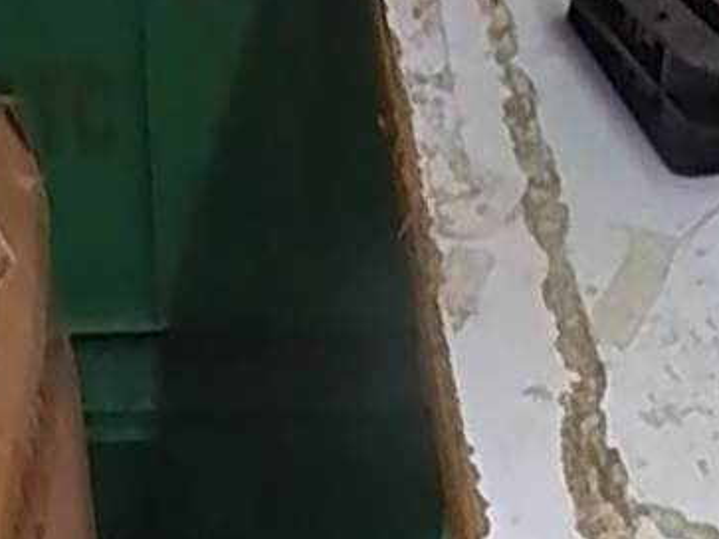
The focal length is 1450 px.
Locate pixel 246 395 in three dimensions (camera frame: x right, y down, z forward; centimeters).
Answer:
(-7.4, 8.3, 97.2)

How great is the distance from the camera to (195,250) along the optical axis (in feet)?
3.096

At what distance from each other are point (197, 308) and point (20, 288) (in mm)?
286

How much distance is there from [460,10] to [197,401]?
0.485m

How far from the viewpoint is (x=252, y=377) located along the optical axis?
3.195 feet

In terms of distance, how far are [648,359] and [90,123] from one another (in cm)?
53.0

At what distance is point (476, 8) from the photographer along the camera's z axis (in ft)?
1.791

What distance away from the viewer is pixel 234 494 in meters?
1.028

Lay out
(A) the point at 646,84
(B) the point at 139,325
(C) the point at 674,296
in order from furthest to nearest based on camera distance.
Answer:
(B) the point at 139,325 > (A) the point at 646,84 > (C) the point at 674,296

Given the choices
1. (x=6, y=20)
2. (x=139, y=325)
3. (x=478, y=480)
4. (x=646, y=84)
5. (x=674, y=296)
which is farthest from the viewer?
(x=139, y=325)

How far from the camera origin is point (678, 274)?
442 millimetres

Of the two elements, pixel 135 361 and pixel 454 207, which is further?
pixel 135 361

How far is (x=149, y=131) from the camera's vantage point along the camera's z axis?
88.1 cm

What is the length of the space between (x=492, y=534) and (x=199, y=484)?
2.206ft

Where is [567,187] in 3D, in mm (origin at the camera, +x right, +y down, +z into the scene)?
(67, -27, 468)

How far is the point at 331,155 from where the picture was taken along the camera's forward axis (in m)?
0.909

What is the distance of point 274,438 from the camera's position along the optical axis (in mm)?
995

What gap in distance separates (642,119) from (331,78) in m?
0.402

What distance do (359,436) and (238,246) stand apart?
0.166m

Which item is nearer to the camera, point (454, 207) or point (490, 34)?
point (454, 207)

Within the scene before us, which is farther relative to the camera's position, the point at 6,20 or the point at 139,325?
the point at 139,325

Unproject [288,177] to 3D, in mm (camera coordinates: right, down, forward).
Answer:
(-45, -58, 916)

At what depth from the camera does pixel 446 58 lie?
519 millimetres
